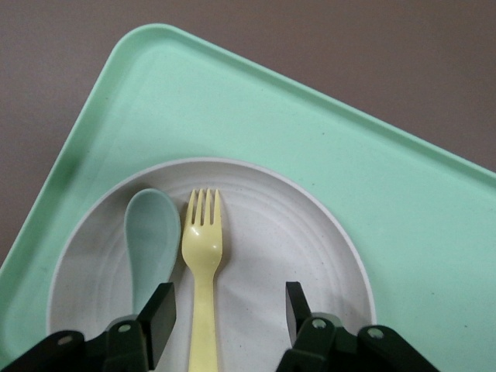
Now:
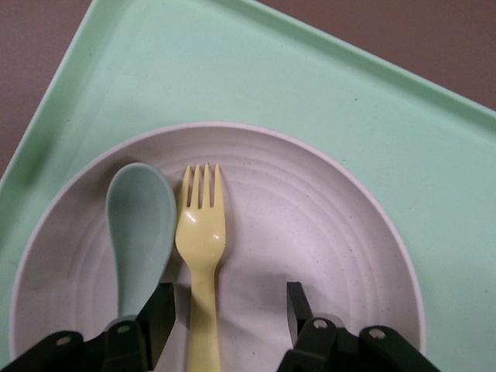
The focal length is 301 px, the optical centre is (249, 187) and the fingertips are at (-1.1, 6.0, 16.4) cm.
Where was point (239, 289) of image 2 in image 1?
[232, 292]
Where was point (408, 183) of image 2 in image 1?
[367, 203]
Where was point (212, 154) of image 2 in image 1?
[211, 181]
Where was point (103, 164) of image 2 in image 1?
[121, 189]
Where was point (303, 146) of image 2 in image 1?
[283, 180]
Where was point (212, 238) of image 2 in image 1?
[212, 249]
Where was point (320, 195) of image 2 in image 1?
[298, 217]
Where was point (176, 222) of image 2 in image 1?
[180, 236]
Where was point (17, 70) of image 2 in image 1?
[48, 110]
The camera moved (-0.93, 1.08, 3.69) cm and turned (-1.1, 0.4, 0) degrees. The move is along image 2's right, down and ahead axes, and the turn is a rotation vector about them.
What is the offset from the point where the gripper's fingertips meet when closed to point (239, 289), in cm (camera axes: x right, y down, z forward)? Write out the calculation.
In image 1: (232, 292)
Lens distortion: small, but the point shifts too little to triangulate reliably
Depth ≈ 16.5 cm
Right of the camera = (x − centre x) × depth ÷ focal length = (239 − 249) × 16.5 ÷ 301 = -0.5 cm
Down from the camera = (y − centre y) × depth ÷ focal length = (289 − 187) × 16.5 ÷ 301 = 5.6 cm
Offset = (right, down, depth) − fingertips = (-0.5, 5.6, 16.5) − (-1.1, 6.0, 16.4) = (0.6, -0.4, 0.1) cm
Is that point where the fingertips would close? yes
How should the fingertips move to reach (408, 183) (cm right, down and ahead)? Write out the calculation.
In image 1: (367, 203)
Lens distortion: small
Corrected for the turn = (367, 203) rotated by (1.1, -0.4, 0) degrees = (364, 197)
Shift in x = 364 − 408 = -44 px
Pixels from centre = 364 − 249 = 115 px
Depth = (focal length × move right − pixels from centre × move ahead) ÷ shift = (301 × (-0.93) − 115 × 3.69) ÷ (-44) = (-279.93 − 424.35) ÷ (-44) = -704.28 ÷ (-44) = 16.0 cm
Right of the camera = (x − centre x) × depth ÷ focal length = (408 − 249) × 16.0 ÷ 301 = 8.5 cm
Down from the camera = (y − centre y) × depth ÷ focal length = (183 − 187) × 16.0 ÷ 301 = -0.2 cm
Offset = (right, down, depth) − fingertips = (8.5, -0.2, 16.0) − (-1.1, 6.0, 16.4) = (9.6, -6.2, -0.4) cm
Is that point where the fingertips would close? no
